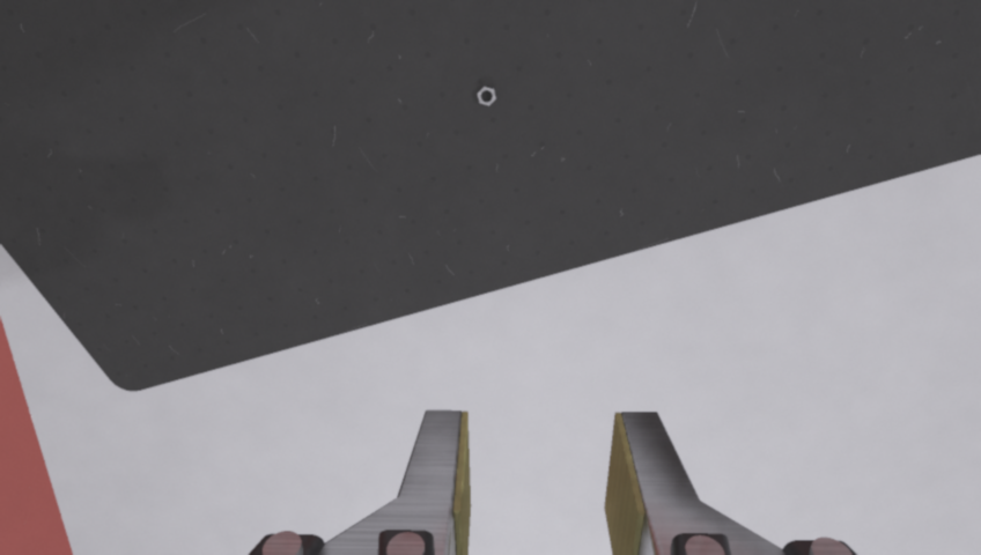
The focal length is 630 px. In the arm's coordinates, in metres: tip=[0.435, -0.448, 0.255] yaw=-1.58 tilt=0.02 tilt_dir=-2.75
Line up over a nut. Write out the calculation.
Nut: at (484, 101)
Going straight down, the gripper lands at: (510, 82)
Error right in the picture ≈ -0.015 m
Error up in the picture ≈ -0.010 m
Picture right, in the arm's axes = (cos(yaw), sin(yaw)) = (cos(-1.58), sin(-1.58)) = (-0.009, -1.000)
Picture up, in the arm's axes = (-sin(yaw), cos(yaw)) = (1.000, -0.009)
Move = error right * picture right + error up * picture up = -0.015 * (-0.009, -1.000) + (-0.010) * (1.000, -0.009) = (-0.010, 0.015) m
Target = tip + move = (0.435, -0.448) + (-0.010, 0.015) = (0.425, -0.433) m
Distance to move = sqrt((-0.010)^2 + 0.015^2) = 0.018 m
Lined up before the move (within 0.02 m)? 0.018 < 0.02, so yes
